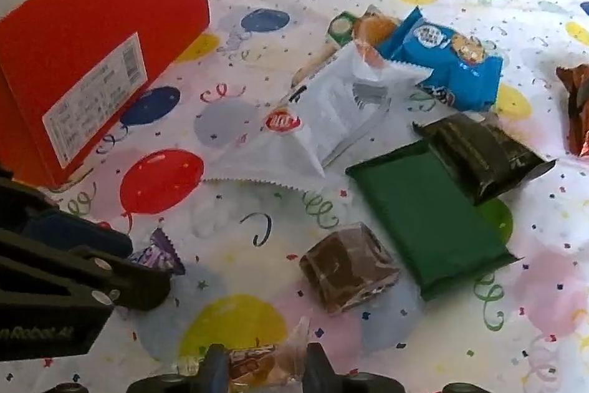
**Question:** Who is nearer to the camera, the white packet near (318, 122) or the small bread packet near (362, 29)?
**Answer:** the white packet

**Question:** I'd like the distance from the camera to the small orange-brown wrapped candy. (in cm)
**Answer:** ~13.8 cm

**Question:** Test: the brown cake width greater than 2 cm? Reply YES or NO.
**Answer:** YES

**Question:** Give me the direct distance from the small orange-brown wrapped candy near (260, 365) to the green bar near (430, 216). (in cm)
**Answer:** ~11.8 cm

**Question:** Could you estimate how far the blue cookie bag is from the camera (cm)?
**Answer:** ~25.5 cm

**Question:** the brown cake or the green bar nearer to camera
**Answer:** the brown cake

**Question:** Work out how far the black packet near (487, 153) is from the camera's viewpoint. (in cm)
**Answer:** ~21.2 cm

